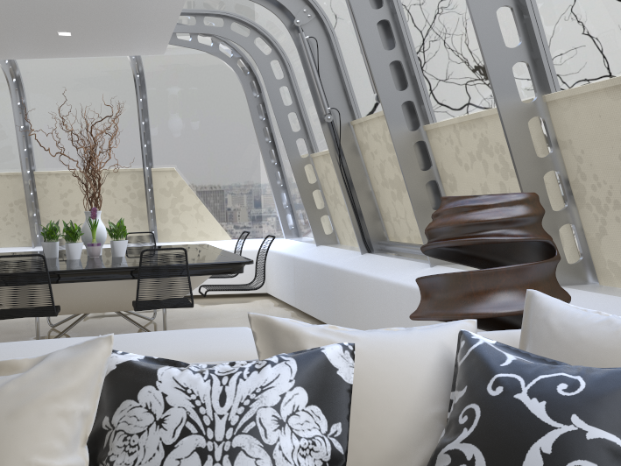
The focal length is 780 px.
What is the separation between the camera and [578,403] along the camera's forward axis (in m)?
1.46

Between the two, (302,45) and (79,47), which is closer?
(302,45)

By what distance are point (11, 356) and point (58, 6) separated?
5.08 m

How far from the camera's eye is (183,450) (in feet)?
4.82

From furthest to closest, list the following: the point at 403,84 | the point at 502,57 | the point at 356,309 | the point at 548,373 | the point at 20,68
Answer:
the point at 20,68 > the point at 356,309 > the point at 403,84 > the point at 502,57 > the point at 548,373

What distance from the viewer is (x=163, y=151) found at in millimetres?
10160

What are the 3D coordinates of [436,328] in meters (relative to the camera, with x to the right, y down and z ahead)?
(0.31, 0.24, 1.93)

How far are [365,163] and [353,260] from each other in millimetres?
875

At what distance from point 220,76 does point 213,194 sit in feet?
5.14

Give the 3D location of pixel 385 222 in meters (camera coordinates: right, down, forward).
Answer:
(0.67, -0.09, 6.96)

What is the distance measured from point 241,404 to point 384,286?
4.33 m

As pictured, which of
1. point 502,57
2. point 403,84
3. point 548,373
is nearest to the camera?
point 548,373

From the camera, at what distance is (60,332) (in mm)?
7691

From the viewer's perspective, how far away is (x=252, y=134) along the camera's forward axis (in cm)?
1012

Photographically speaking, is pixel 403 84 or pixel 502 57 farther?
pixel 403 84

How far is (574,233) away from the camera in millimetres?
4308

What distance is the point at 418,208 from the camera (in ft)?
18.2

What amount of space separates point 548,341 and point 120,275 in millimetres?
4670

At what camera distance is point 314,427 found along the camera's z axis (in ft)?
5.15

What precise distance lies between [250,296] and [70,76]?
362cm

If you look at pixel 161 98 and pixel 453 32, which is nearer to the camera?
pixel 453 32

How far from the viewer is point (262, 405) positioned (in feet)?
5.03

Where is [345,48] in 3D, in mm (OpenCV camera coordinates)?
(300, -1579, 6640)
